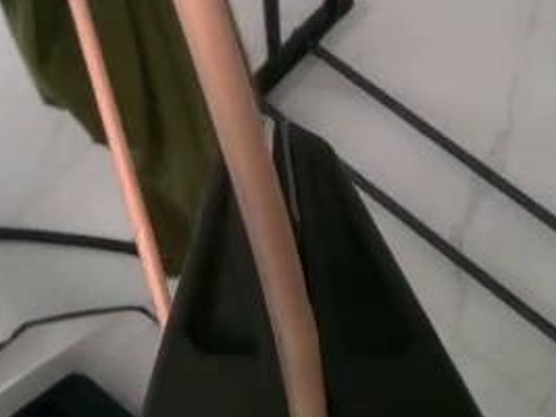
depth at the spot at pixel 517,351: 1.061 m
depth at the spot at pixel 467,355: 1.056 m
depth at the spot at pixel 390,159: 1.152 m
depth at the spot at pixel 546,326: 1.064 m
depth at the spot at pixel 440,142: 1.151 m
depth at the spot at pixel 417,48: 1.213 m
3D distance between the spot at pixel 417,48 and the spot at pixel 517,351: 0.535 m
